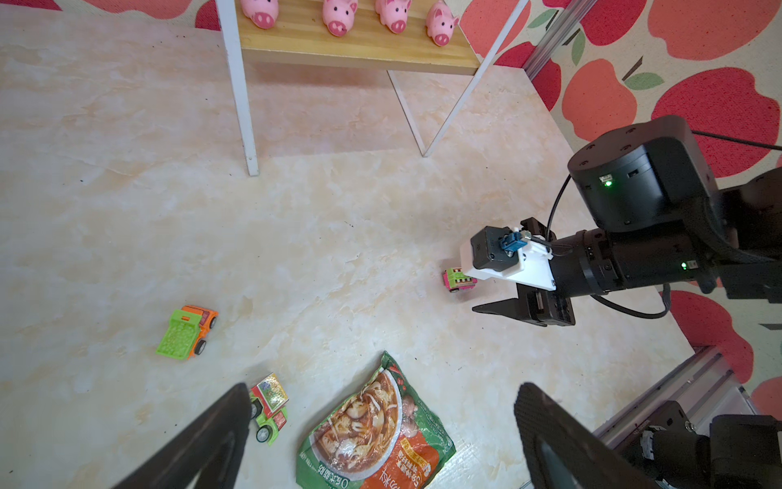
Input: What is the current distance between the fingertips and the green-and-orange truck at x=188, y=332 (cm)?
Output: 24.5 centimeters
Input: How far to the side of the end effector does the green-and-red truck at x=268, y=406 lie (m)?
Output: 0.106 meters left
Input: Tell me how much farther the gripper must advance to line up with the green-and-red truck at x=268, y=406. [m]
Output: 0.102 meters
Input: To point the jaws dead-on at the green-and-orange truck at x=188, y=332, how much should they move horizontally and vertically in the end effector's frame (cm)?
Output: 18.0 centimeters left, 10.0 centimeters down
